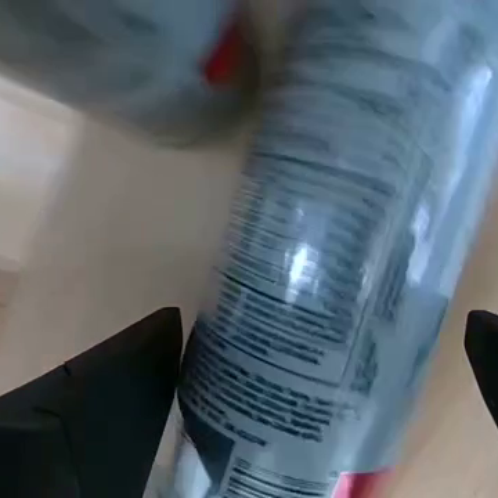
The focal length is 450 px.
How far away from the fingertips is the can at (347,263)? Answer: 3 cm from the fingertips.
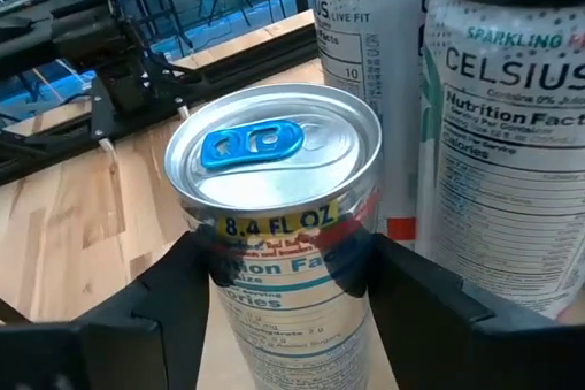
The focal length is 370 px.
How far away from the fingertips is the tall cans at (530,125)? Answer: 6 cm from the fingertips.
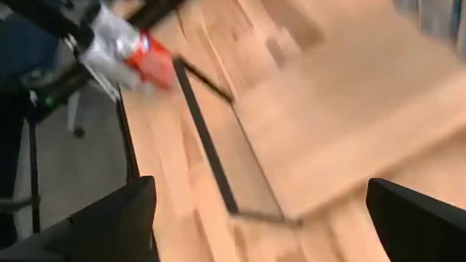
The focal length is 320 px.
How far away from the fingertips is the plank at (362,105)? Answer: 32 cm from the fingertips.
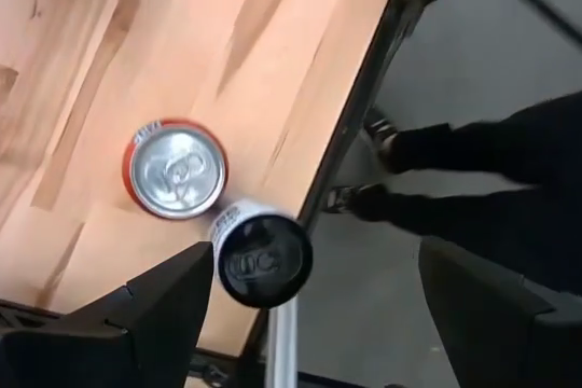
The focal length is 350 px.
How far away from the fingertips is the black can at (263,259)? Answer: 9 cm from the fingertips.
